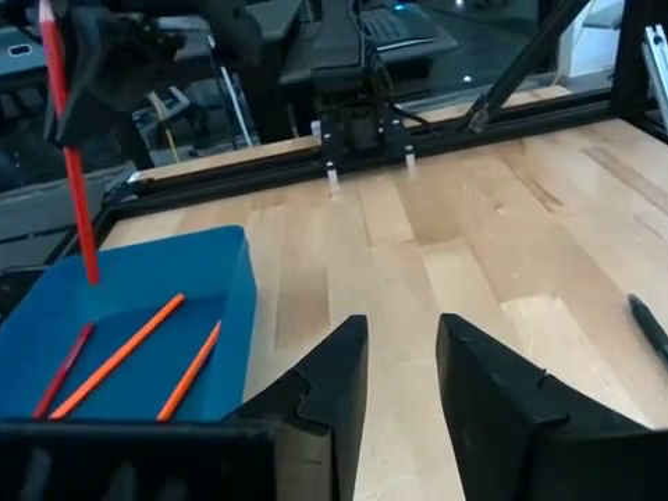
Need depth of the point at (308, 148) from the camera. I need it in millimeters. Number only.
669

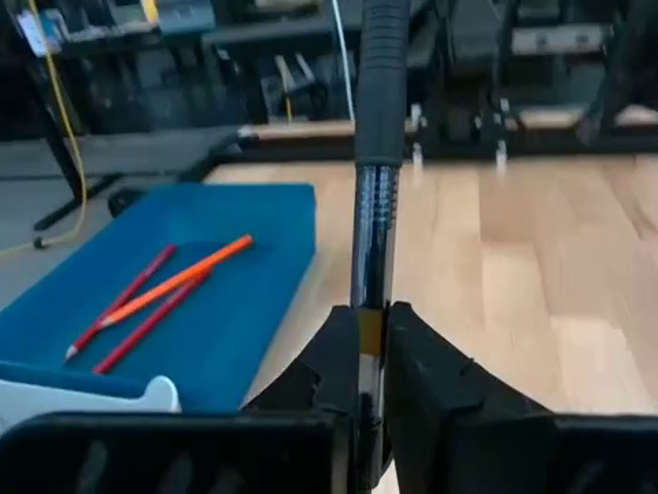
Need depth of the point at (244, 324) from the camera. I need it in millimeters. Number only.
289

